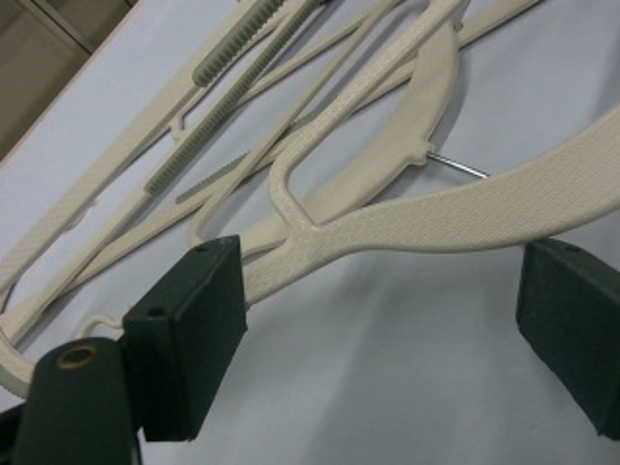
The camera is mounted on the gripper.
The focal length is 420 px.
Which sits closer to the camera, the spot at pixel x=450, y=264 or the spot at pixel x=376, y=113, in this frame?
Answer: the spot at pixel x=450, y=264
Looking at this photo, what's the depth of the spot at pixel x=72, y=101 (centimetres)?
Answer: around 37.5 cm
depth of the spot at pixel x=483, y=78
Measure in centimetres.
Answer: around 15.3 cm
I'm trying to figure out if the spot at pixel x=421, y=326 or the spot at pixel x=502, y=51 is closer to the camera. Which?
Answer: the spot at pixel x=421, y=326
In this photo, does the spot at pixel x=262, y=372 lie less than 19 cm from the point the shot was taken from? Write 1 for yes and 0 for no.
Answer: 1
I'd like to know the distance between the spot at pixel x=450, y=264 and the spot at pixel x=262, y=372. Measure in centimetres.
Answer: around 7.0 cm
